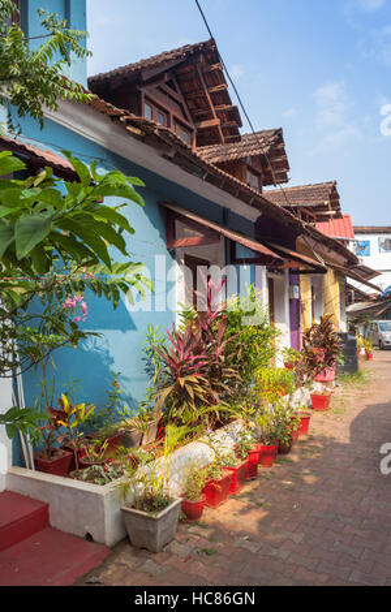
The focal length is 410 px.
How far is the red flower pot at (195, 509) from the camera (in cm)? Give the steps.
Edge pixels: (193, 499), (193, 521)
True size ≈ 19.6 cm
Apparent size = 521 − 499 = 22 px
Distance from the camera = focal length × true size ÷ apparent size = 410 × 19.6 ÷ 22 = 365.3 cm
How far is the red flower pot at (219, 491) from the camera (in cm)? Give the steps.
Edge pixels: (223, 470), (215, 507)
True size ≈ 36.4 cm
Apparent size = √((223 − 215)² + (507 − 470)²) = 38 px
Distance from the camera = focal length × true size ÷ apparent size = 410 × 36.4 ÷ 38 = 392.7 cm
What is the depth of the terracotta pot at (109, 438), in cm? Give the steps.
Edge pixels: (88, 443), (122, 438)
True size ≈ 36.6 cm
Apparent size = √((122 − 88)² + (443 − 438)²) = 34 px
Distance from the camera = focal length × true size ÷ apparent size = 410 × 36.6 ÷ 34 = 441.4 cm
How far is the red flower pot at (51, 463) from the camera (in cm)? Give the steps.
Edge pixels: (34, 462), (72, 462)
True size ≈ 34.1 cm
Apparent size = 72 − 34 = 38 px
Distance from the camera = focal length × true size ÷ apparent size = 410 × 34.1 ÷ 38 = 367.9 cm
